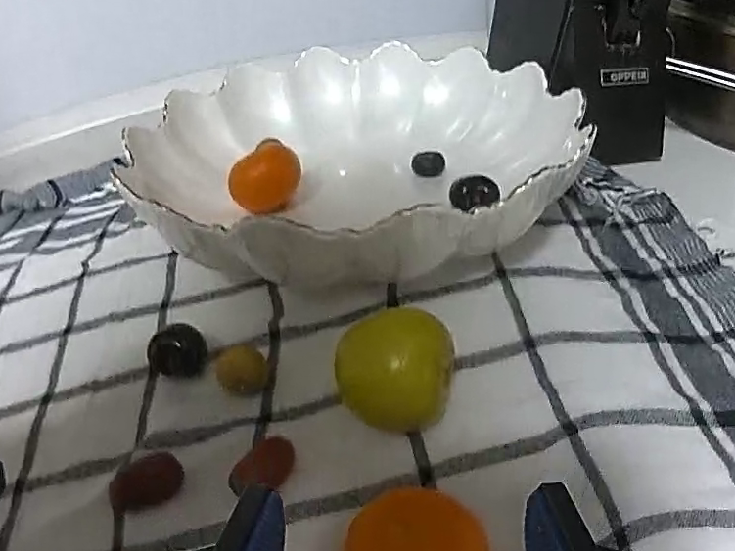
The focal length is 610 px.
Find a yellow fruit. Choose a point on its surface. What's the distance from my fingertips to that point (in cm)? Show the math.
Where the fingertips would meet: at (410, 502), depth ≈ 12.9 cm
Yellow fruit: at (392, 356), depth ≈ 21.9 cm
Forward = object depth - fingertip depth = 21.9 - 12.9 = 9.0 cm
Right of the fingertips ≈ -0.5 cm
Down from the fingertips ≈ -2.9 cm
Straight-line distance = sqrt(forward^2 + right^2 + down^2) = sqrt(9.0^2 + (-0.5)^2 + (-2.9)^2) = 9.5 cm
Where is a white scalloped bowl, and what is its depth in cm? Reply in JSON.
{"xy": [512, 140], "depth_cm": 37.9}
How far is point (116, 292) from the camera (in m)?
0.328
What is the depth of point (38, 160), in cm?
44.4
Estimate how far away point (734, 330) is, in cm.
27.4
